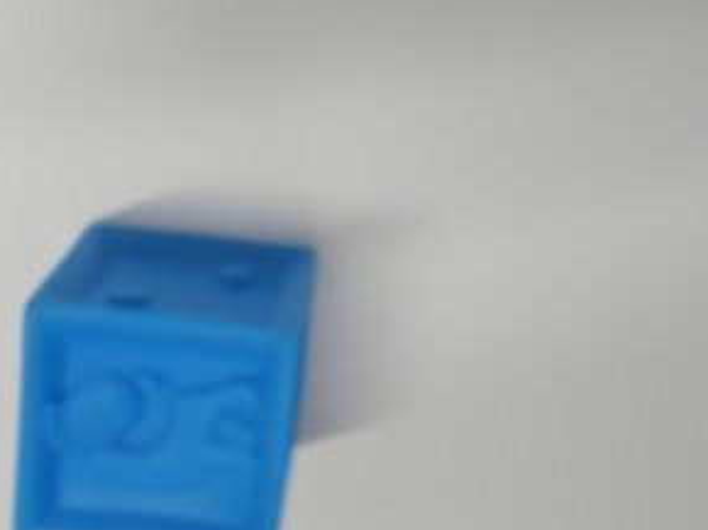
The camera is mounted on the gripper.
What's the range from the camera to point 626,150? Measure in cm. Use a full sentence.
Point 626,150 sits 27.9 cm from the camera.
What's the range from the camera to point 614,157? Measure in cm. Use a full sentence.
Point 614,157 sits 27.9 cm from the camera.
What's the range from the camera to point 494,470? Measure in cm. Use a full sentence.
Point 494,470 sits 30.7 cm from the camera.
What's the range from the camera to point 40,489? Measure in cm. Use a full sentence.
Point 40,489 sits 25.2 cm from the camera.
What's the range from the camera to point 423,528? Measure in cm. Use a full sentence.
Point 423,528 sits 31.3 cm from the camera.
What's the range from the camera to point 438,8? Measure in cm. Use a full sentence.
Point 438,8 sits 27.0 cm from the camera.
